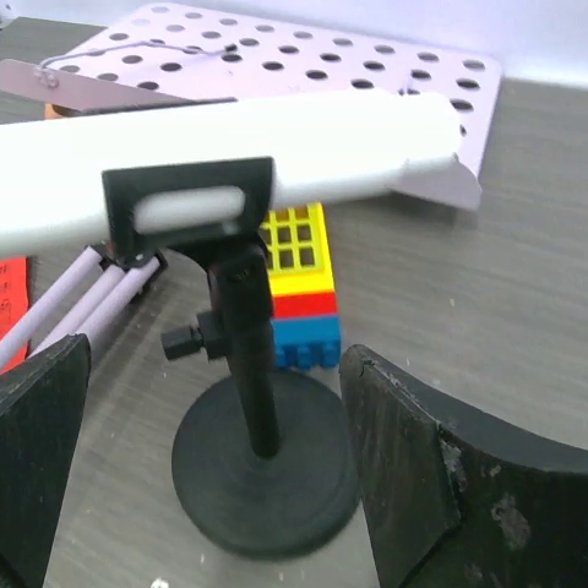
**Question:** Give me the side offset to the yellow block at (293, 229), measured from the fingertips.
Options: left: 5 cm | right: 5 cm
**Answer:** right: 5 cm

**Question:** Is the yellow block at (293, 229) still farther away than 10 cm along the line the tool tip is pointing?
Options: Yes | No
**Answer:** Yes

